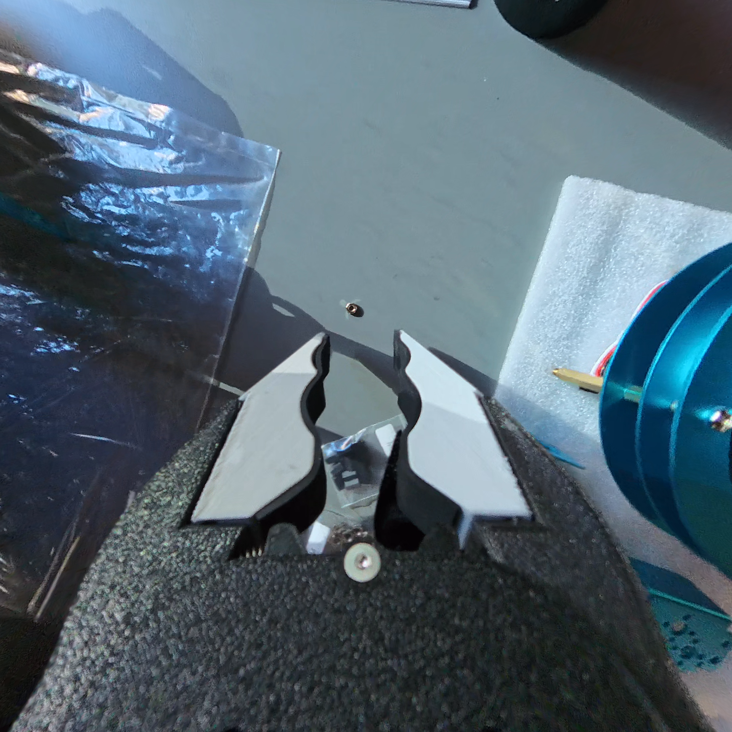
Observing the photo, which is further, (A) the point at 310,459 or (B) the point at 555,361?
(B) the point at 555,361

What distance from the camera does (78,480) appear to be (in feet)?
0.60

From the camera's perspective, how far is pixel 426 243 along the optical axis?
0.16 meters

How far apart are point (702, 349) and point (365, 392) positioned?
12.7cm

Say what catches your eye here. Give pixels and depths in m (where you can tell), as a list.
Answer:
- small brass nut [352, 308]: 0.163 m
- black cylinder [550, 16]: 0.129 m
- grey table [396, 158]: 0.150 m
- clear plastic sheet [119, 257]

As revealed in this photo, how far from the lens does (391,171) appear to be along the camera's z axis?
5.95 inches

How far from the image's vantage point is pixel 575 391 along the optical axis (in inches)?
6.30

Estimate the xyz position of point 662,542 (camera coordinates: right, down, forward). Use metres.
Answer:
(0.164, 0.098, 0.170)

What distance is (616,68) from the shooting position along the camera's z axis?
14.0 cm

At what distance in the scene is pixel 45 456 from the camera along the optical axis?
18.2 centimetres

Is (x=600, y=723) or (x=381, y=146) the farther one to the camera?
(x=381, y=146)

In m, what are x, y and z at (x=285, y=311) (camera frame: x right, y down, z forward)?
(-0.043, -0.029, 0.164)

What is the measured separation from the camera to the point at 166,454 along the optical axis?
0.18 m

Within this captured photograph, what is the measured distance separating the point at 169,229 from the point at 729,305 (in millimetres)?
225

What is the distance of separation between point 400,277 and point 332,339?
0.05 m

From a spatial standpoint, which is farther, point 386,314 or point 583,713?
point 386,314

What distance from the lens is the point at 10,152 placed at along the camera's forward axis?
156mm

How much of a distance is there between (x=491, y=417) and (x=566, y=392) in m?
0.10
